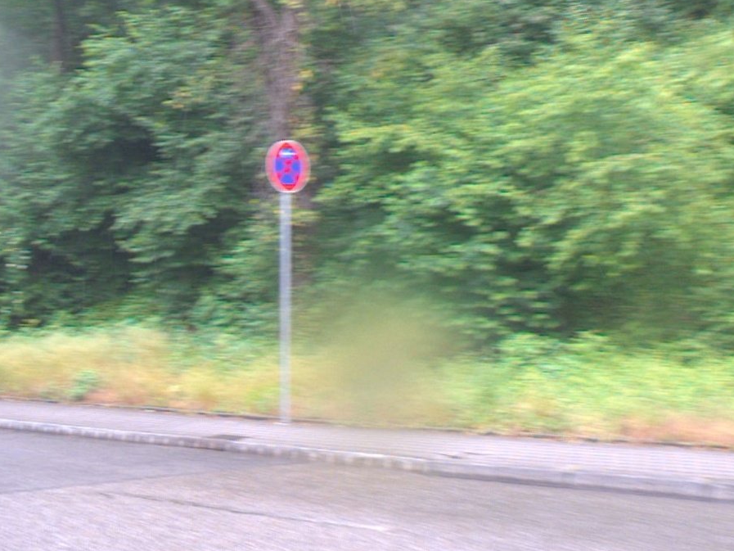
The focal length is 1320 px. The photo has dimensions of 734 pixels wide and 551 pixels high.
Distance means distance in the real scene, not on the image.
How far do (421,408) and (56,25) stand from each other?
884 inches

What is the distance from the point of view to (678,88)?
19793 millimetres

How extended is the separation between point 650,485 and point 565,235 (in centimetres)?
635

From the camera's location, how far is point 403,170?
19.4 meters

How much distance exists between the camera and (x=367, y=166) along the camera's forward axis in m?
20.0

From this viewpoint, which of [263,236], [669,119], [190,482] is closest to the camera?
[190,482]

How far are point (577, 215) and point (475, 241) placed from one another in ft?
6.56

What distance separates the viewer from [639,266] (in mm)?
16166

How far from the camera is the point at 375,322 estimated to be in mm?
19791

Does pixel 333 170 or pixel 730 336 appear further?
pixel 333 170

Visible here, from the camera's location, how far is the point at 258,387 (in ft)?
56.1

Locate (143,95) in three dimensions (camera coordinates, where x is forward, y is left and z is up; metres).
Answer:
(23.55, 3.96, 3.05)

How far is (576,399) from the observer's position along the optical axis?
47.1 feet

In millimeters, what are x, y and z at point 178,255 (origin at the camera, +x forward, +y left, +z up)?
(23035, 3266, 329)

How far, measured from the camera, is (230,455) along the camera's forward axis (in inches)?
549

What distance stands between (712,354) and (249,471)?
6.11 m

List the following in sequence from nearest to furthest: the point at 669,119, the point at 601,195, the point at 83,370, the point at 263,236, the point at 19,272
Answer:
the point at 601,195
the point at 669,119
the point at 83,370
the point at 263,236
the point at 19,272

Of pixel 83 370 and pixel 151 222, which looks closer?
pixel 83 370

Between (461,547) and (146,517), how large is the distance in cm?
257

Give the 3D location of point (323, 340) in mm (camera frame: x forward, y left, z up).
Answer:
(20512, 672, -974)

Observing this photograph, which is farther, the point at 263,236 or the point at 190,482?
the point at 263,236

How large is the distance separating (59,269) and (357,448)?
14541mm

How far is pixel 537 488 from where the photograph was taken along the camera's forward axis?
1140 cm
